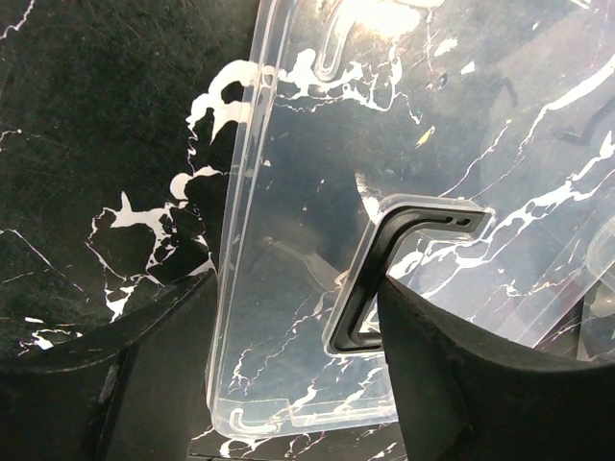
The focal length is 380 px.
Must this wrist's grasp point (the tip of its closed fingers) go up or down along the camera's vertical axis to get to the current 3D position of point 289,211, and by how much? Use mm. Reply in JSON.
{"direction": "up", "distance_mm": 27}

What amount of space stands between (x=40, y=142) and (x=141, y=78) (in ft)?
0.11

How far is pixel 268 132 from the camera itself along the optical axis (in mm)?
117

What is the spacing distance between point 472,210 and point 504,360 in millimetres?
102

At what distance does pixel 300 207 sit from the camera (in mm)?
137

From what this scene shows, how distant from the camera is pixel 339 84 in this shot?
11.3 cm

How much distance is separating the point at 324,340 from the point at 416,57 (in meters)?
0.14

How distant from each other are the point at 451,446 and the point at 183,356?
7.1 cm

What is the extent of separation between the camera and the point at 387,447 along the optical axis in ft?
1.00

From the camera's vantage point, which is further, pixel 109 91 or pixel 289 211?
pixel 289 211

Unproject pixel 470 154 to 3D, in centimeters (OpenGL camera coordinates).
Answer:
(6.3, 2.9, -13.9)

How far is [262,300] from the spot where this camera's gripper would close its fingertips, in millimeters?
22

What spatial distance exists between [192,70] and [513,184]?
0.13 metres

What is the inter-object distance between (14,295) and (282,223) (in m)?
0.10

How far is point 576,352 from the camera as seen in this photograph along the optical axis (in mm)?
271

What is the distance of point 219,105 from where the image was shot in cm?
10.9

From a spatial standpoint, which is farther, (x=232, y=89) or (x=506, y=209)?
(x=506, y=209)

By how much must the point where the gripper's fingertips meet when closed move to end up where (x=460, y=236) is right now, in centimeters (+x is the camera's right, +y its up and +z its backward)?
(7.3, 1.7, -1.7)

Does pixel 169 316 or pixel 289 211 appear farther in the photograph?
pixel 289 211

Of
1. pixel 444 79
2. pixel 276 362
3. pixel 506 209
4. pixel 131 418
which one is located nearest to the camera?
pixel 131 418

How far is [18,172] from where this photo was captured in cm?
10.8

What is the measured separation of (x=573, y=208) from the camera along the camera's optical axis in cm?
17.1

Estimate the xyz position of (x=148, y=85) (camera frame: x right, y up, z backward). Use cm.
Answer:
(-4.1, 4.0, -10.1)

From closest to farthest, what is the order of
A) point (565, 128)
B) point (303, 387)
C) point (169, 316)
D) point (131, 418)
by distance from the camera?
1. point (131, 418)
2. point (169, 316)
3. point (565, 128)
4. point (303, 387)

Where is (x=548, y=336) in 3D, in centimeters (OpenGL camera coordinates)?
(16.4, -6.8, -24.6)

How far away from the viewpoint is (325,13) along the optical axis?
100 mm

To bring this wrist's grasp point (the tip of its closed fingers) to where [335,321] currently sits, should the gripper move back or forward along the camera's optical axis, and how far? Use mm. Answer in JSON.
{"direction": "forward", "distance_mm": 30}
